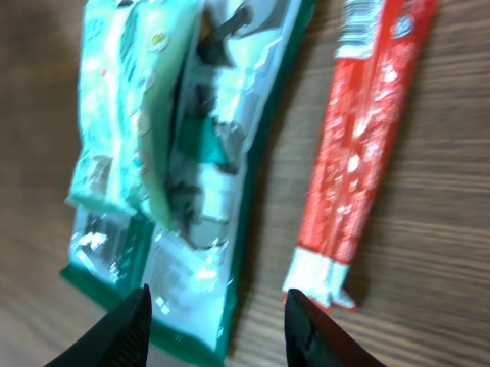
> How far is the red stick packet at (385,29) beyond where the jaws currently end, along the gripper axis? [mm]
66 mm
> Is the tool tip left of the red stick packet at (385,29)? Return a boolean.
true
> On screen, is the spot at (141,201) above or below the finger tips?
above
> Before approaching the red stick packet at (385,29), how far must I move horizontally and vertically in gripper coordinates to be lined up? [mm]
right: 63 mm and up: 73 mm
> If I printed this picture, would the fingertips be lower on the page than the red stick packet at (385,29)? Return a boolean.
true
